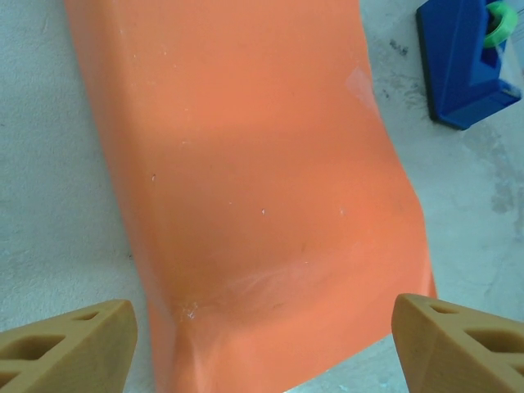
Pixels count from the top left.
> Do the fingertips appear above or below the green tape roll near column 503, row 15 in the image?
Below
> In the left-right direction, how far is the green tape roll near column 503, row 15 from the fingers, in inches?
Right: 9.7 in
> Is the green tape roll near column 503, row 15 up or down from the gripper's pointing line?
Up
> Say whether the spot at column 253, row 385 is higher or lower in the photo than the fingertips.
Lower
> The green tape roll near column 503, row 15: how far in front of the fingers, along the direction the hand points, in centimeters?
30.4 cm
